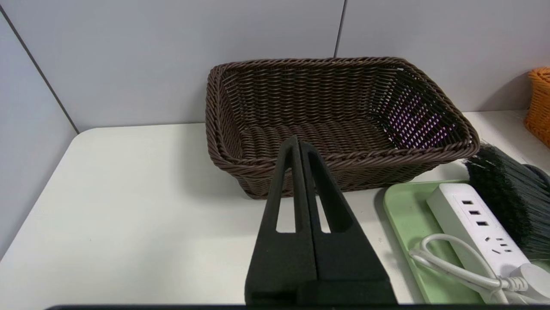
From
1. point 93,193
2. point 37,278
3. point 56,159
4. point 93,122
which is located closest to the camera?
point 37,278

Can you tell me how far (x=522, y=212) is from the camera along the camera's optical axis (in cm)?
29.1

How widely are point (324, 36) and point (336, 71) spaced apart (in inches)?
2.08

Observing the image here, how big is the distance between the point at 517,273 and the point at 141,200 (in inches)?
15.96

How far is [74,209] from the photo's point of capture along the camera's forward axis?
338 mm

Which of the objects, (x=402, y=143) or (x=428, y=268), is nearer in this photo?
(x=428, y=268)

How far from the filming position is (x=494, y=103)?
1.643ft

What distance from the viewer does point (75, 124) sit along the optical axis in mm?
433

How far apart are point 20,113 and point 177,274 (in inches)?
10.88

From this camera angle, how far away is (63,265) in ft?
0.946

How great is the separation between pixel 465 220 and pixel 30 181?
0.517 metres

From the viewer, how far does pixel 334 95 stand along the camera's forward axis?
0.430 m

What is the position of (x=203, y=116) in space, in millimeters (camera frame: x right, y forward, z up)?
(-117, 455, 67)

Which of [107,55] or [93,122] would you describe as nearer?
[107,55]

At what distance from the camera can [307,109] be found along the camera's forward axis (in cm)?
43.9

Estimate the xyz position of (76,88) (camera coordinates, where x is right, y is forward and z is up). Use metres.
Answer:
(-0.283, 0.392, 0.097)

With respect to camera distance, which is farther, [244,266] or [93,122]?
[93,122]

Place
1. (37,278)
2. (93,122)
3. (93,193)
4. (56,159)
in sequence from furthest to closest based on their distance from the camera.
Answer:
(93,122) → (56,159) → (93,193) → (37,278)

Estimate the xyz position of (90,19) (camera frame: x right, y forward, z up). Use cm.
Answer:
(-22.3, 33.3, 16.7)

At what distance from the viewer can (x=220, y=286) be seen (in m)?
0.279

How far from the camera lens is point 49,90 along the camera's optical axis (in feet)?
1.263

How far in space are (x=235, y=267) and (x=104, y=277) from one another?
0.134 meters

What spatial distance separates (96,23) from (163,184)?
0.215 meters
